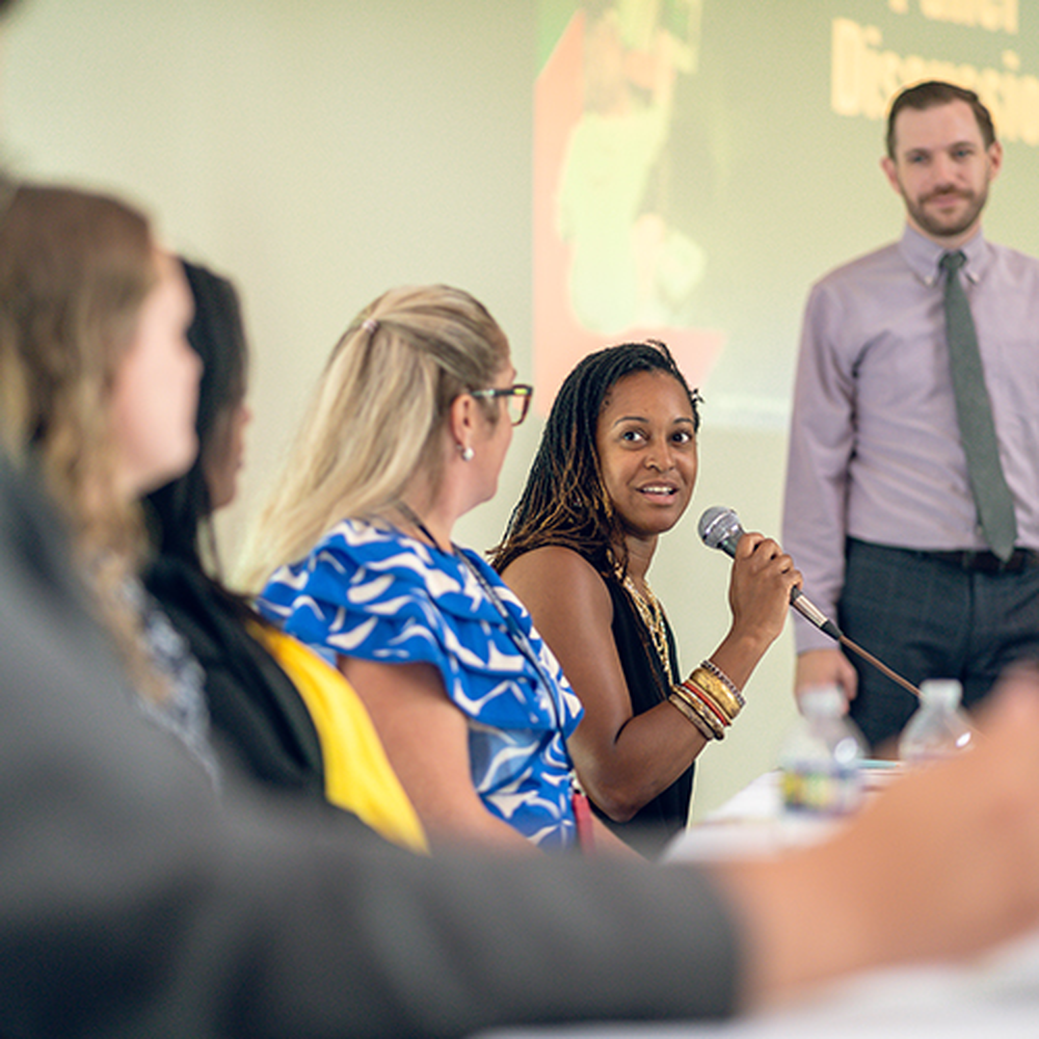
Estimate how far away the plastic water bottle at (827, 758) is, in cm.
309.2
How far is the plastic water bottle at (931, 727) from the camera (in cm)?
340.9
